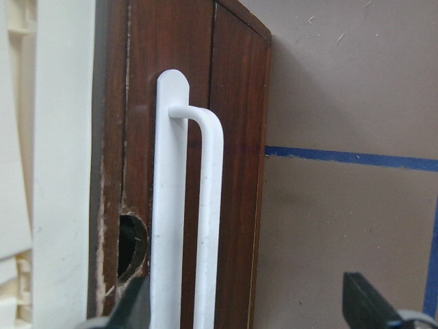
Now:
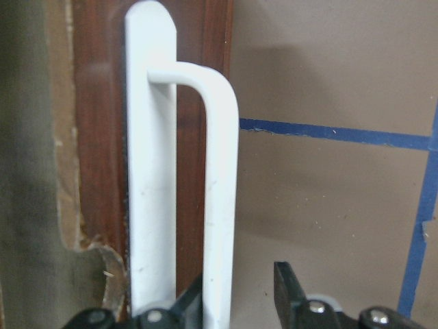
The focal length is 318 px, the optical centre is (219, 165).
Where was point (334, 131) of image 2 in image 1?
[357, 157]
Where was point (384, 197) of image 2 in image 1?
[404, 212]
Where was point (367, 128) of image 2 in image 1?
[386, 153]
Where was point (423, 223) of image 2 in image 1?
out of view
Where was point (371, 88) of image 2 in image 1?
[388, 121]
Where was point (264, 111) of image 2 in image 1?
[297, 140]
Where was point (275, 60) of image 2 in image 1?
[306, 99]
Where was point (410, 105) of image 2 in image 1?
[422, 134]
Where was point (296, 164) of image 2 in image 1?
[326, 184]
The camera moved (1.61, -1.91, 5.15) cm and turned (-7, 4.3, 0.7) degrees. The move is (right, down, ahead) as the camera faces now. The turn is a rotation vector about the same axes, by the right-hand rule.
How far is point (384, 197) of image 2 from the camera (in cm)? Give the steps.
Match in image 1: (404, 212)
Lens distortion: small
Without the rotation = (404, 212) rotated by (7, -4.3, -0.7) degrees = (372, 170)
Disparity in y = 170 − 197 = -27 px
Pixels from centre = 170 − 165 = 5 px
Depth = (focal length × move down − pixels from centre × move ahead) ÷ disparity = (318 × (-1.91) − 5 × 5.15) ÷ (-27) = (-607.38 − 25.75) ÷ (-27) = -633.13 ÷ (-27) = 23.4 cm
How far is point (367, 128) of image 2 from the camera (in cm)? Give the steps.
Match in image 1: (386, 153)
Lens distortion: small
Without the rotation = (386, 153) rotated by (7, -4.3, -0.7) degrees = (358, 113)
Disparity in y = 113 − 128 = -15 px
Pixels from centre = 113 − 165 = -52 px
Depth = (focal length × move down − pixels from centre × move ahead) ÷ disparity = (318 × (-1.91) − (-52) × 5.15) ÷ (-15) = (-607.38 − (-267.8)) ÷ (-15) = -339.58 ÷ (-15) = 22.6 cm
